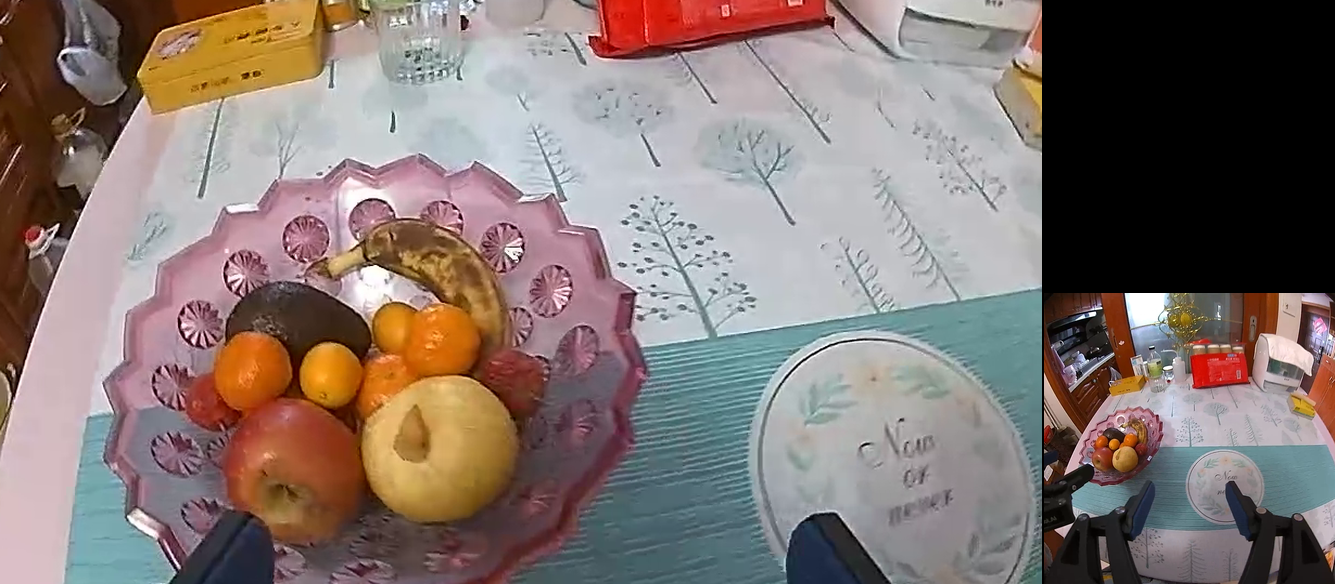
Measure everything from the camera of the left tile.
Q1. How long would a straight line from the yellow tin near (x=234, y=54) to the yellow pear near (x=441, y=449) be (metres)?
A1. Roughly 0.470m in a straight line.

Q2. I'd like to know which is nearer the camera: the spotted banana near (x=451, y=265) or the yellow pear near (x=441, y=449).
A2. Closer: the yellow pear

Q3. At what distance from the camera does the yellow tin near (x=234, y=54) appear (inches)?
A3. Roughly 21.4in from the viewpoint.

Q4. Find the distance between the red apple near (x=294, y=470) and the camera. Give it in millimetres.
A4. Roughly 273mm.

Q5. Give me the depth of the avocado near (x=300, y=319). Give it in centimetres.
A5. It's about 34.2cm away.

